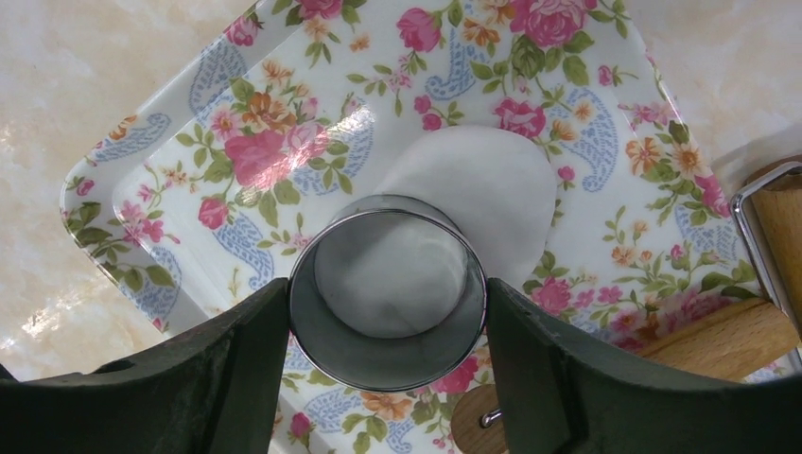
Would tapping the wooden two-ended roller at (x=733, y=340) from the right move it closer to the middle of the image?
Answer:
yes
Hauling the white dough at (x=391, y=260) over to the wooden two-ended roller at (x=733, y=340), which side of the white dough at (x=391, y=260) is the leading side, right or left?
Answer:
right
